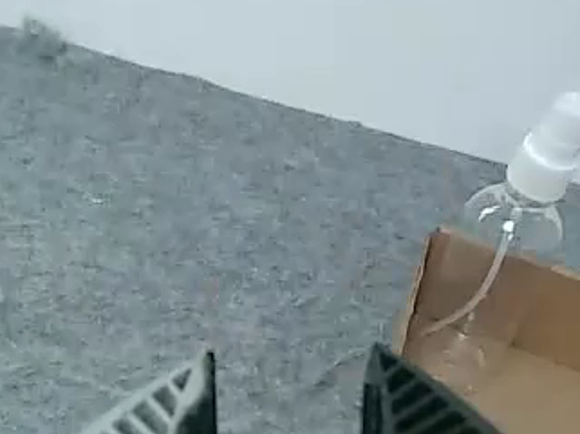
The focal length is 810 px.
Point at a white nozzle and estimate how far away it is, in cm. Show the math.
Pixel: (541, 172)
Opposite edges: (527, 196), (579, 93)
Size in the image = √((579 - 527)² + (196 - 93)²) = 115 px
Physical size ≈ 4.9 cm
Distance from the camera = focal length · physical size / size in the image = 810 · 4.9 / 115 = 34.5 cm
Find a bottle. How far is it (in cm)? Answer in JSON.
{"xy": [512, 214], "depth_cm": 36.4}
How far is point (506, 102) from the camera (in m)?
0.59
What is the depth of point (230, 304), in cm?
42.0
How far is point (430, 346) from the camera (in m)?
0.41
